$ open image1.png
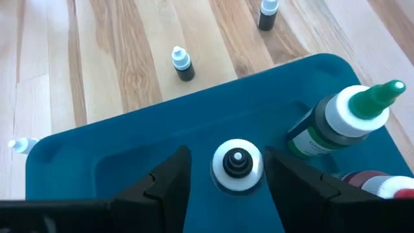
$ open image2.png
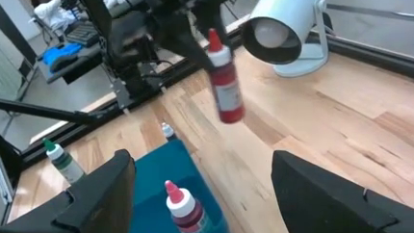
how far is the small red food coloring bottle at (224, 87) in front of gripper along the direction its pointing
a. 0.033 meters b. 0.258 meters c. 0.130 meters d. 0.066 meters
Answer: b
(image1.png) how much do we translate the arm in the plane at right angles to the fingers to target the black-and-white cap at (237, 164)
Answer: right: 0.004 meters and down: 0.002 meters
